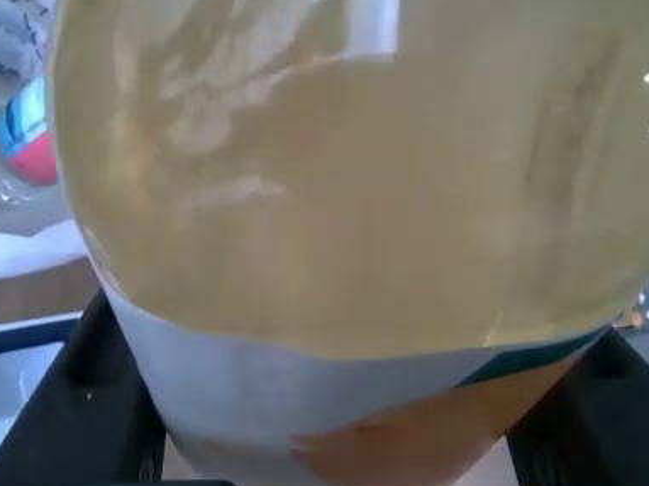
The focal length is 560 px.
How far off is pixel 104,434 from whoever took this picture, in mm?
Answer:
about 72 mm
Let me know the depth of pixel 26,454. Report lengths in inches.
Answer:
about 2.7 in
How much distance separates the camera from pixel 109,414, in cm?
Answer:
about 7.5 cm
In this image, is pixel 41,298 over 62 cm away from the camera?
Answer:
no
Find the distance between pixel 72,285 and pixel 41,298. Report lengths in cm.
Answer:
about 2.6 cm
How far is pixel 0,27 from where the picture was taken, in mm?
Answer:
about 347 mm
